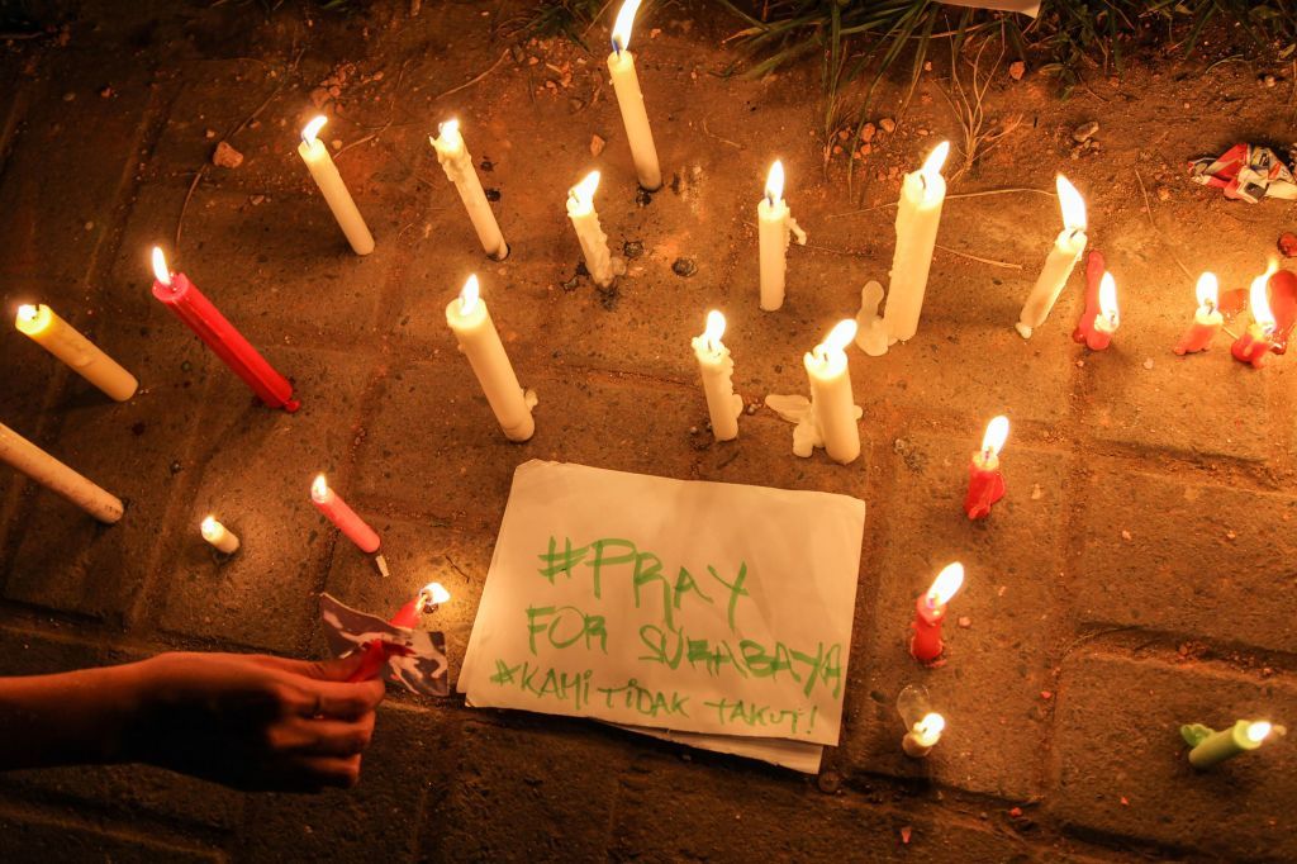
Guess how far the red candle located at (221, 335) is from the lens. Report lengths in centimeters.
99.2 cm

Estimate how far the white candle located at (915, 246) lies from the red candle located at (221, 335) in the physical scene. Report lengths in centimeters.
46.8 cm

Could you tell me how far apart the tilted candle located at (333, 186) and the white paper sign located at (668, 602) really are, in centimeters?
38.6 cm

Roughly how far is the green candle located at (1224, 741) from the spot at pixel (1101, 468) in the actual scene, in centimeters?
20.3 cm

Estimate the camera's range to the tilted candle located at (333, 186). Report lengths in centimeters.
105.4 cm

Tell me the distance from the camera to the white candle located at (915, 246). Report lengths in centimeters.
93.0 cm

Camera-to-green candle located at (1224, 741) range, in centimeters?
86.3 cm

